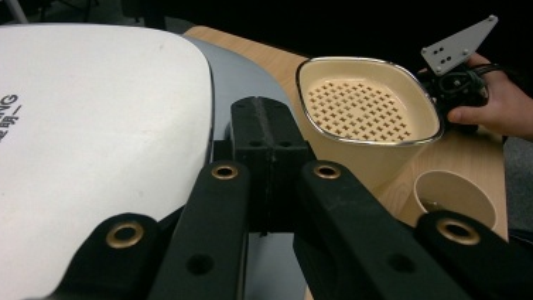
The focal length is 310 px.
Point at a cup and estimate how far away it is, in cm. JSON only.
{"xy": [444, 191], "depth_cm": 32.6}
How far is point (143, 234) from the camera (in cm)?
6.0
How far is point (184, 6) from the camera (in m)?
1.577
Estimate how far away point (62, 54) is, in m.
0.149
